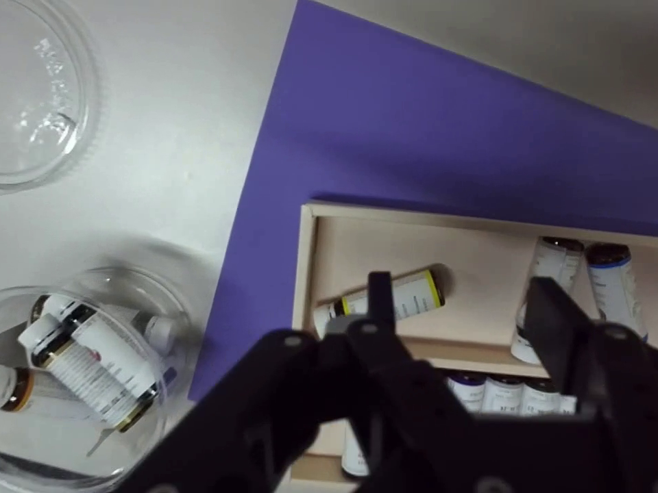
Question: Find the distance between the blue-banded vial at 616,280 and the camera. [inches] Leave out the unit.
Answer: 11.4

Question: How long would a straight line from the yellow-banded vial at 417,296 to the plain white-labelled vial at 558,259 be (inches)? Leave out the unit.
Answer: 3.4

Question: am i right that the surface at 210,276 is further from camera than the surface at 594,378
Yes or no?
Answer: Yes.

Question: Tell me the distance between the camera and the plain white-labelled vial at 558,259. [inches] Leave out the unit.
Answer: 11.4

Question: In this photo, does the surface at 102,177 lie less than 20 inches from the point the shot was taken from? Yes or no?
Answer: Yes.

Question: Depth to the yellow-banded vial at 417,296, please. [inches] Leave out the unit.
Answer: 11.7

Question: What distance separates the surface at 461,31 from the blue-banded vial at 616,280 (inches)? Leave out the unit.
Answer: 6.9

